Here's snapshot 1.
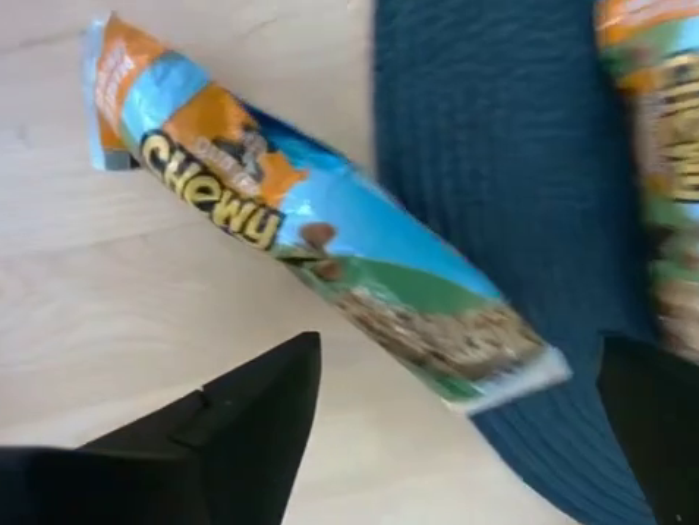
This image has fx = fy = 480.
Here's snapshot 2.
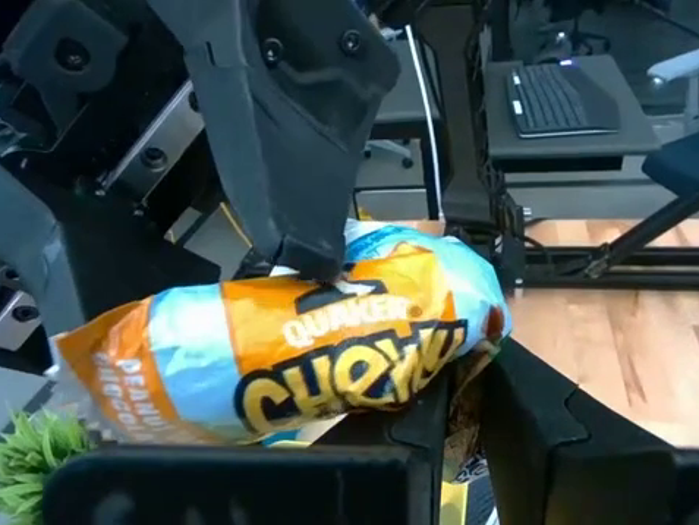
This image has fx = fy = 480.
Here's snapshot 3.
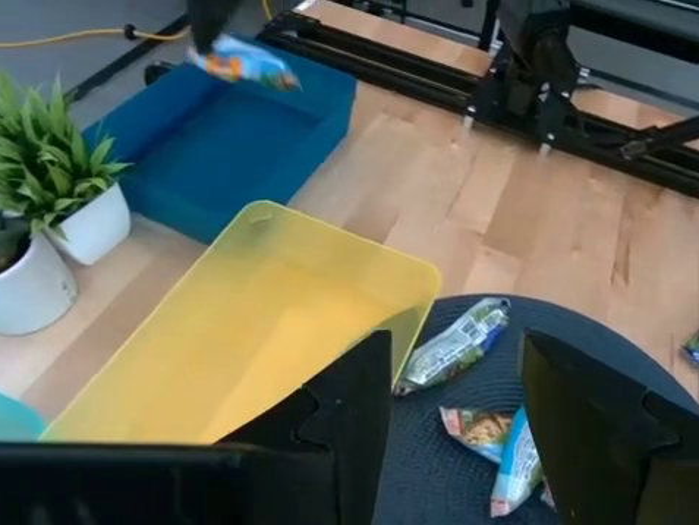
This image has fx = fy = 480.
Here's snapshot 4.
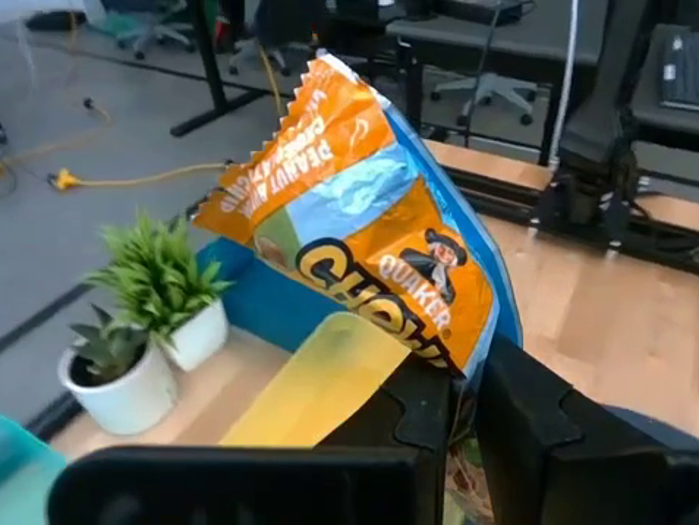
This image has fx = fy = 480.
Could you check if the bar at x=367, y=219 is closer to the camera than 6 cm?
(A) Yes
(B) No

(B) No

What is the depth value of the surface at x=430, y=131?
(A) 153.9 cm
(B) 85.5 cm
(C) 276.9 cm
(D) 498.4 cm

(C) 276.9 cm

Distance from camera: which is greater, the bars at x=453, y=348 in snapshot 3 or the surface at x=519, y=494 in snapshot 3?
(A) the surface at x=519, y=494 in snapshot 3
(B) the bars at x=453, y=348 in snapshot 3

(B) the bars at x=453, y=348 in snapshot 3

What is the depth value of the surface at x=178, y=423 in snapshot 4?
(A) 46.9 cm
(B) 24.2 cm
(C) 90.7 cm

(A) 46.9 cm

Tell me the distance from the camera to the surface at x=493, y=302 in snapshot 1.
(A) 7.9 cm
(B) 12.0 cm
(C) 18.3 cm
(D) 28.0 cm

(B) 12.0 cm

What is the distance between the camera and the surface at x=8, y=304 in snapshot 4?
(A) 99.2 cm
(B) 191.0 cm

(B) 191.0 cm

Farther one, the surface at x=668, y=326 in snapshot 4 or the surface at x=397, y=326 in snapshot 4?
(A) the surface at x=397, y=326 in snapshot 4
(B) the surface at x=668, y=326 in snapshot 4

(B) the surface at x=668, y=326 in snapshot 4

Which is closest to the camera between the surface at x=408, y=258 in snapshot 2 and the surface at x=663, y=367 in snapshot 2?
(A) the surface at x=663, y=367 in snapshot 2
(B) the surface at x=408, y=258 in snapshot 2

(B) the surface at x=408, y=258 in snapshot 2

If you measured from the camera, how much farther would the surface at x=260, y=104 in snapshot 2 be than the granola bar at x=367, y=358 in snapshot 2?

2.3 cm.

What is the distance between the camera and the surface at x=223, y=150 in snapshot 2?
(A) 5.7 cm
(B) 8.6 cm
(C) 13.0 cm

(B) 8.6 cm

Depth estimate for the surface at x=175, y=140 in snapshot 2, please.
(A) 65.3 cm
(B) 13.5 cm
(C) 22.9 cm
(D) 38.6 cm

(B) 13.5 cm

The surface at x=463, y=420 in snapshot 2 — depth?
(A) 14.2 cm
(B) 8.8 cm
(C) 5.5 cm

(B) 8.8 cm

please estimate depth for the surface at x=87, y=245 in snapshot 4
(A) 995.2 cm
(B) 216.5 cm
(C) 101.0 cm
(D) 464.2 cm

(B) 216.5 cm

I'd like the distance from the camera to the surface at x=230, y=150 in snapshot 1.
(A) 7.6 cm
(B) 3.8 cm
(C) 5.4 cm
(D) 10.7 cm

(D) 10.7 cm

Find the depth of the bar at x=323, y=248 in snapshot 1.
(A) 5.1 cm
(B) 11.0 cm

(B) 11.0 cm

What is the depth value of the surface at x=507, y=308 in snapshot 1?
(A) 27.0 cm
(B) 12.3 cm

(B) 12.3 cm

